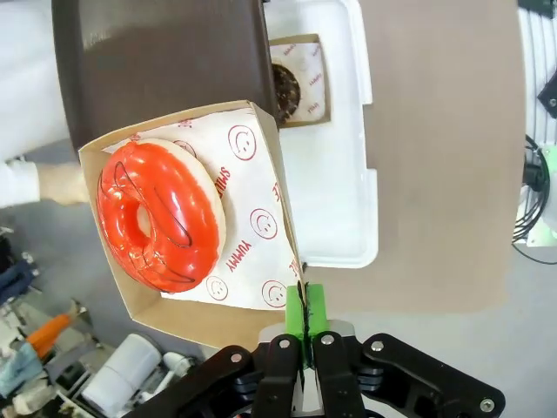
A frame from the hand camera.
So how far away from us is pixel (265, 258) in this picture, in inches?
7.3 in
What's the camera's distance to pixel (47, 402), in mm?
2743 mm
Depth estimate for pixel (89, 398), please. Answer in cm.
195.2 cm
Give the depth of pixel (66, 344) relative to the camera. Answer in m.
3.307 m
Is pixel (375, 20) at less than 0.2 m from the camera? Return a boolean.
false
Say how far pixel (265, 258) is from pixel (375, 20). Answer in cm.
39.3 cm
